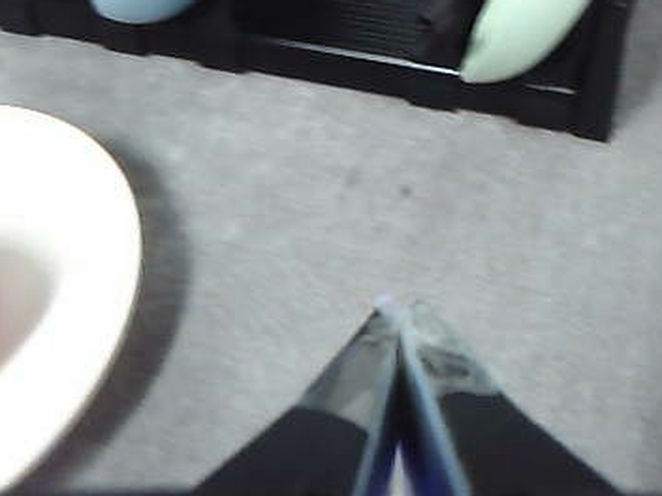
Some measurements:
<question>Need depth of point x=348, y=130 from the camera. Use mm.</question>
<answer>Relative to the camera, point x=348, y=130 sits at a depth of 382 mm.</answer>
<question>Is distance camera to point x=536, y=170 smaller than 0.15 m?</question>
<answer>no</answer>
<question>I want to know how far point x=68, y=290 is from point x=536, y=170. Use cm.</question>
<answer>The direct distance between point x=68, y=290 and point x=536, y=170 works out to 19.7 cm.</answer>
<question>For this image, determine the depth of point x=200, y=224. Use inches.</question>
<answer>The camera sees point x=200, y=224 at a depth of 14.5 in.</answer>
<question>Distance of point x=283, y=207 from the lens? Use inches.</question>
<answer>The camera is separated from point x=283, y=207 by 14.4 in.</answer>
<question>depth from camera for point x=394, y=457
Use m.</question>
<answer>From where the picture was taken, point x=394, y=457 is about 0.118 m away.</answer>
